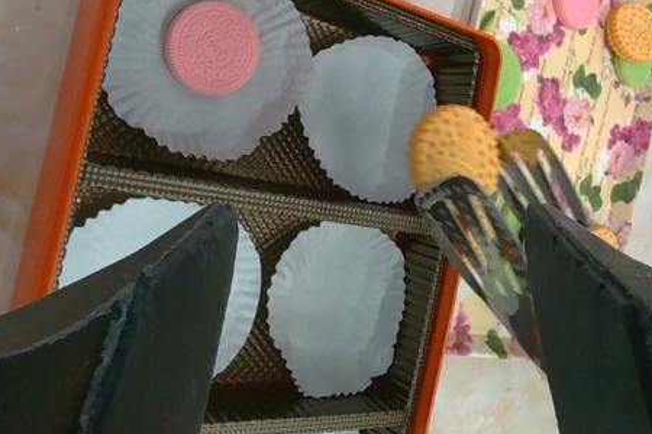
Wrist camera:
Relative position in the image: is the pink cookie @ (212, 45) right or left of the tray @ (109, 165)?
Right.
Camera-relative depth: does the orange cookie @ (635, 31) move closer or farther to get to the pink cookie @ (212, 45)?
Closer.
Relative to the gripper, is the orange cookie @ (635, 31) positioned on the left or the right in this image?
Right.
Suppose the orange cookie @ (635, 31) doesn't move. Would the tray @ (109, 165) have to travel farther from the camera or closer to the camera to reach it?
Farther.
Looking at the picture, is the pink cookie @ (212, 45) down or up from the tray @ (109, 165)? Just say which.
Up.
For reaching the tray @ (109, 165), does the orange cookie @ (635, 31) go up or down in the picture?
Down.
